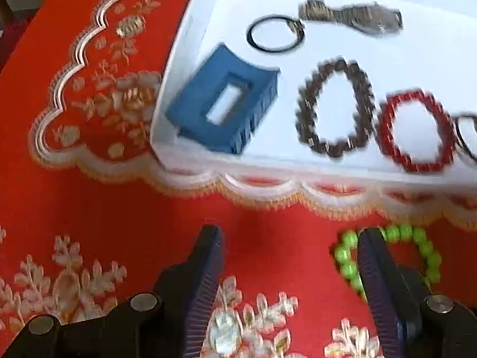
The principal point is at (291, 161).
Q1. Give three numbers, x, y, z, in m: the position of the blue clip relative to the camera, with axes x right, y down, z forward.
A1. (-0.042, -0.053, 0.224)

